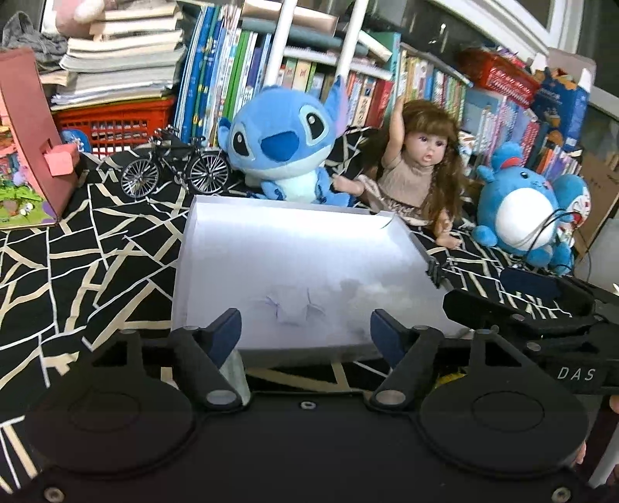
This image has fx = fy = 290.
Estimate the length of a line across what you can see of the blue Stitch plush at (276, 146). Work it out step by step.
Actual size ≈ 15.0 cm
Endpoints: (224, 150), (334, 142)
Size in pixels = √((334 - 224)² + (150 - 142)²) = 110 px
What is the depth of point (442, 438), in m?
0.042
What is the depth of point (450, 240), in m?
0.463
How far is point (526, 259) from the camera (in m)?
0.487
